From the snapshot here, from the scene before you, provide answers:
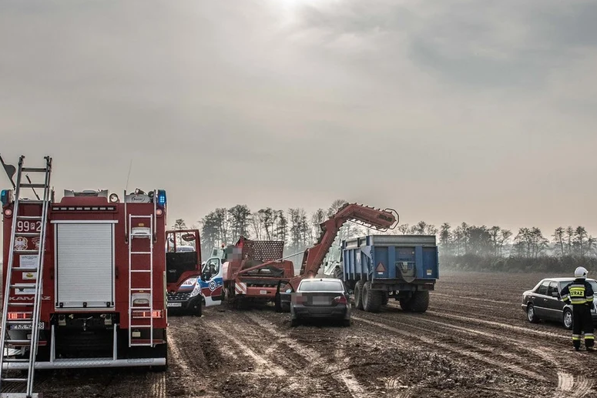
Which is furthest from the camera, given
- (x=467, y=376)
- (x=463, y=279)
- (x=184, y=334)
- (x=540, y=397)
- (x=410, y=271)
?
(x=463, y=279)

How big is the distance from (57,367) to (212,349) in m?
4.32

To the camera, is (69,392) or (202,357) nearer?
(69,392)

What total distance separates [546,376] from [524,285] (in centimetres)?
3862

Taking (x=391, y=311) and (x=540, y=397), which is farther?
(x=391, y=311)

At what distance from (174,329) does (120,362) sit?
26.3ft

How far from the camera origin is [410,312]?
2392 cm

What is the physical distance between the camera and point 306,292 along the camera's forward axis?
18313mm

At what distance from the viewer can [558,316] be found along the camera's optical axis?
58.3ft

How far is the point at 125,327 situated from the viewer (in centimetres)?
1030

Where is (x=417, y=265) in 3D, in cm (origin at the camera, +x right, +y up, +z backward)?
(421, -239, -2315)

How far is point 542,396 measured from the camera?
8.86m

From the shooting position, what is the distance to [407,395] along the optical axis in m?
9.05

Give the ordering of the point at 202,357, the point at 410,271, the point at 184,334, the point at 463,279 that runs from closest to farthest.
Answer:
the point at 202,357, the point at 184,334, the point at 410,271, the point at 463,279

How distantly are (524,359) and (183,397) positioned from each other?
6.56m

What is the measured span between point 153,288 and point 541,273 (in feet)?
210

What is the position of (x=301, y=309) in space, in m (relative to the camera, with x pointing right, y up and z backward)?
(0.09, -3.11, -18.13)

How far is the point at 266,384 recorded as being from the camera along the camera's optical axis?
386 inches

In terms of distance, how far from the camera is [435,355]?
12606 mm

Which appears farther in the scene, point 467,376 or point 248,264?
point 248,264

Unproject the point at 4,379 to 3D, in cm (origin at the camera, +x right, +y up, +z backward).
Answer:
(-401, -247, -874)

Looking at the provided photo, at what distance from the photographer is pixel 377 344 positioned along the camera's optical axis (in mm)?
14362

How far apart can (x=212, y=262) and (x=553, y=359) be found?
56.1 ft
